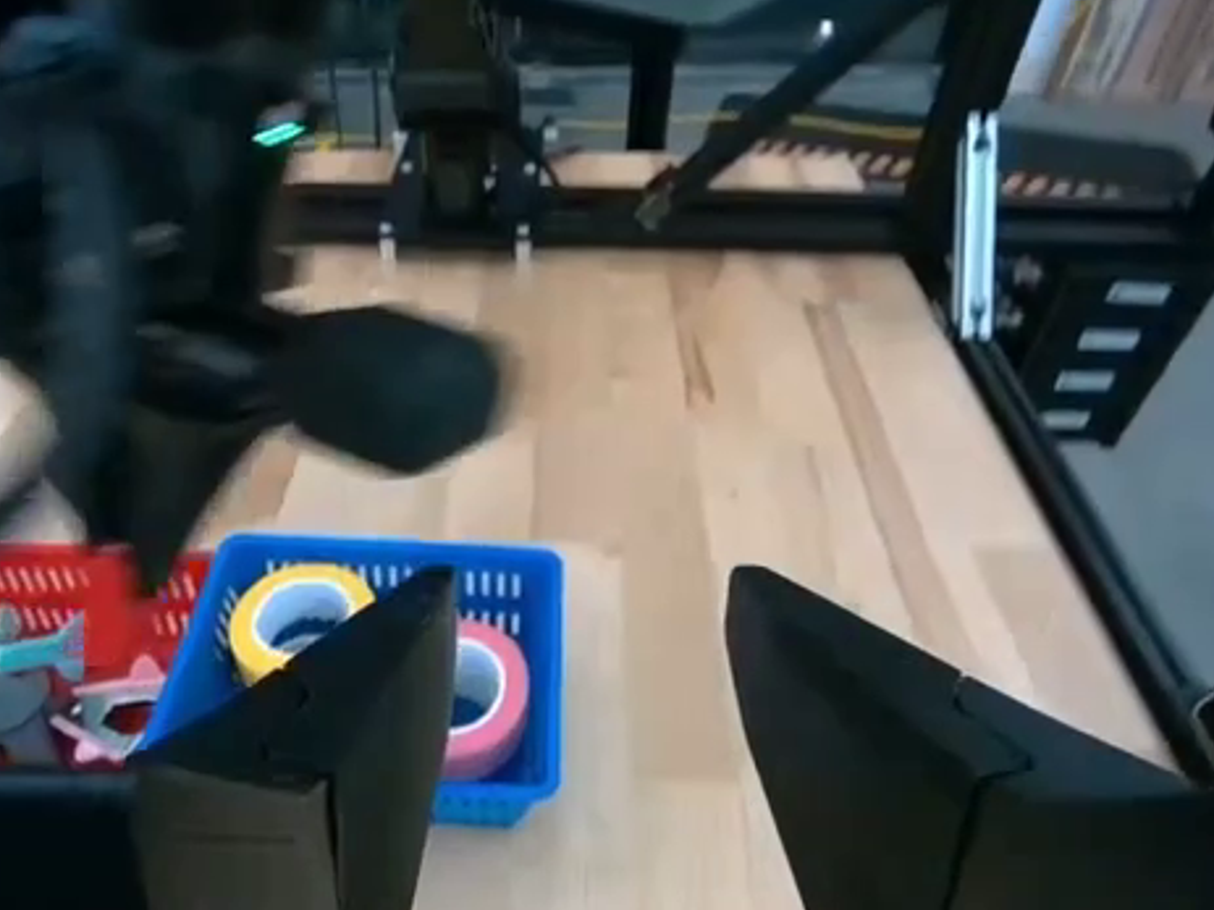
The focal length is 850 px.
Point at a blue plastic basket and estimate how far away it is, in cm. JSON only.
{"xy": [507, 575], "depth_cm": 38.4}
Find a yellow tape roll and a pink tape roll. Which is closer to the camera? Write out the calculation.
Yellow tape roll: pixel (302, 599), depth ~ 37.0 cm
Pink tape roll: pixel (483, 743), depth ~ 31.8 cm
Compare the depths: 31.8 < 37.0
Closer to the camera: pink tape roll
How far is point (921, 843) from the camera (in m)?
0.064
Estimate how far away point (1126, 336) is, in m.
0.692
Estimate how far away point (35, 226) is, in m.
0.157
